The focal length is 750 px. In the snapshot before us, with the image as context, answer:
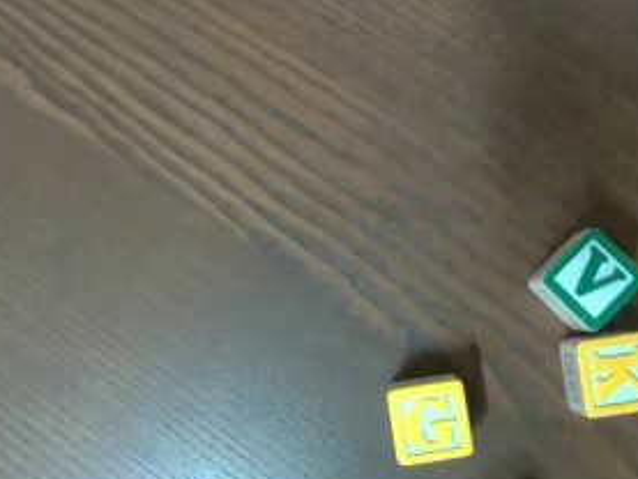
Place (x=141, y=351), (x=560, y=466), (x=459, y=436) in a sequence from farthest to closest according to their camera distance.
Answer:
(x=141, y=351)
(x=560, y=466)
(x=459, y=436)

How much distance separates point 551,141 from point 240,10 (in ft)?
0.49

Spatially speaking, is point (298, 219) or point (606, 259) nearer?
point (606, 259)

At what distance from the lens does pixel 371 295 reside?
0.33 metres

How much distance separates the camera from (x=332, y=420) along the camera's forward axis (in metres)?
0.32

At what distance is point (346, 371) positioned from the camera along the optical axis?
0.32 meters

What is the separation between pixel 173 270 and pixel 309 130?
86 mm

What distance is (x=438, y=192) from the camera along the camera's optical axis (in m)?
0.33

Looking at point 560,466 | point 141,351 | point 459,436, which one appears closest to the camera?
point 459,436

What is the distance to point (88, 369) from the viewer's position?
33.2 cm

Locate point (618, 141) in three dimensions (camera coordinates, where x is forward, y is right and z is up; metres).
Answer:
(0.323, 0.129, 0.042)

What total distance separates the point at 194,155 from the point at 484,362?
0.16m

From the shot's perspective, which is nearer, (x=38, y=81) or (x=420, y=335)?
(x=420, y=335)

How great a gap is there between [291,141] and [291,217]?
3.4cm

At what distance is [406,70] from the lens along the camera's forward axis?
1.097 feet

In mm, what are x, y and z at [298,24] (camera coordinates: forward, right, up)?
(341, -9, 95)

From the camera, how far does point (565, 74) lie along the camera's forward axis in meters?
0.33

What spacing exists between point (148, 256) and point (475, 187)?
147 mm

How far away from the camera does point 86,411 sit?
0.33m

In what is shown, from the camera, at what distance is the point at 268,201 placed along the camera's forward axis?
0.33 metres

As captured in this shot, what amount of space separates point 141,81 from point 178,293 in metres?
0.10

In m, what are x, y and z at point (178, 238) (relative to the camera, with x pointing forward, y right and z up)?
(0.335, -0.062, 0.000)

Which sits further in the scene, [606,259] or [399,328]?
[399,328]
